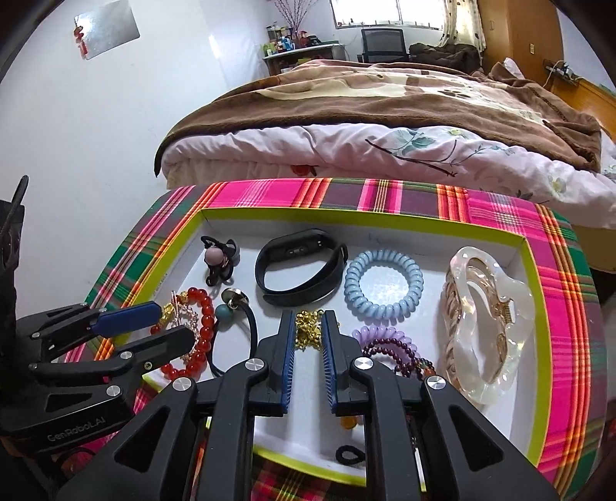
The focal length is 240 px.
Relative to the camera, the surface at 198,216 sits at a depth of 20.9 cm.
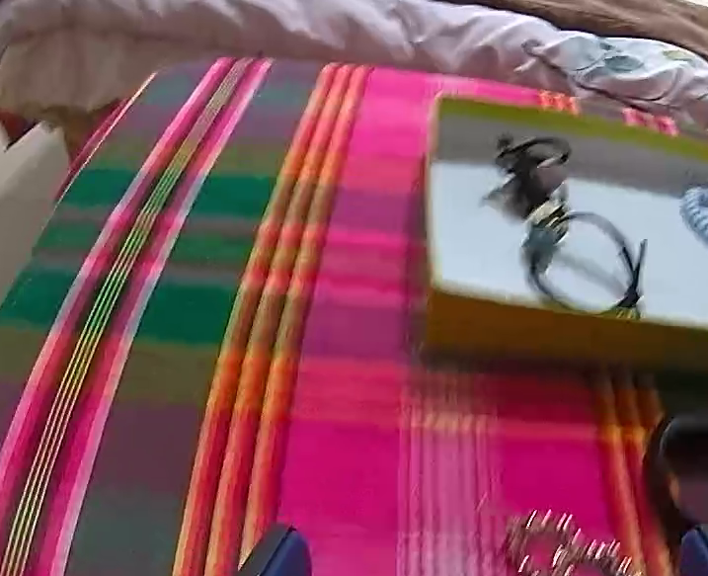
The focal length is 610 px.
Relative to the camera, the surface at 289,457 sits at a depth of 19.7 cm.
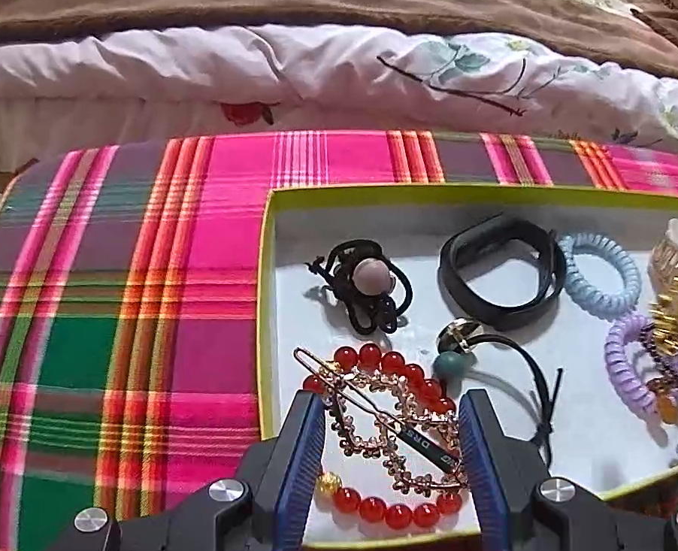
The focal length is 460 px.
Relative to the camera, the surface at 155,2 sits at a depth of 52.2 cm.
